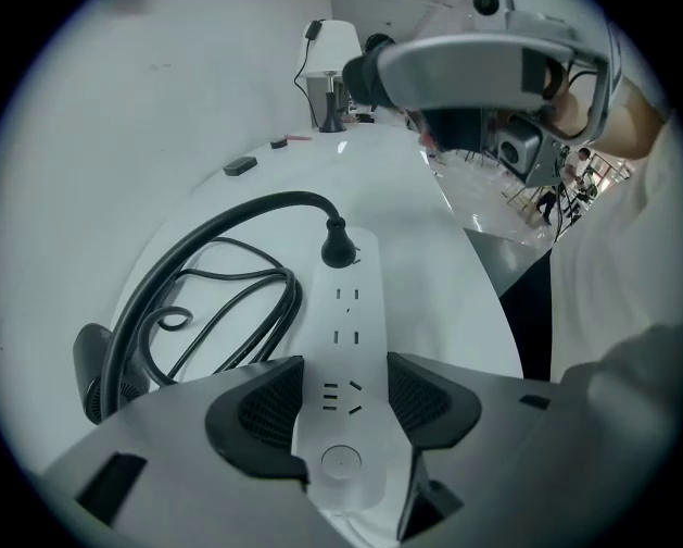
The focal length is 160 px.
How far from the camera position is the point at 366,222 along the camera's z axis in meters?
0.20

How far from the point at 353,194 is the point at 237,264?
186 mm

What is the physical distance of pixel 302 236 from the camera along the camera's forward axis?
0.612 ft

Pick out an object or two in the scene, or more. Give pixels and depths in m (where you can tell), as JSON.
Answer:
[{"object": "round button", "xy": [340, 462]}, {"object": "white power strip", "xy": [345, 311], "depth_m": 0.114}, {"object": "black cord", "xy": [212, 227]}]

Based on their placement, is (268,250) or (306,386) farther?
(268,250)

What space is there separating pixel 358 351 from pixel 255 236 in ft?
0.58

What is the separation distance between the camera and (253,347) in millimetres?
122

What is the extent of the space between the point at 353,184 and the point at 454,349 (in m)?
0.26

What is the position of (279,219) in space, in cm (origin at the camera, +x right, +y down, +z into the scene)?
(-8.3, -7.4, 20.6)

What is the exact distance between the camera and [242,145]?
0.38 meters

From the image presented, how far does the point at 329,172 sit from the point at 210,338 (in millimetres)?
307

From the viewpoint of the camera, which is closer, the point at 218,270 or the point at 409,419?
the point at 409,419

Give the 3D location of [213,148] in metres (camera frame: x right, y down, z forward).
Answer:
(-0.343, -0.336, 0.307)

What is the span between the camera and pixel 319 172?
0.899ft

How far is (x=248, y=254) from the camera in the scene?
17.4cm

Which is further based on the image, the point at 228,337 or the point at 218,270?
the point at 218,270

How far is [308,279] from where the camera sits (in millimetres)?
156

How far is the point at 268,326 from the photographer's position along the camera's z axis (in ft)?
0.40
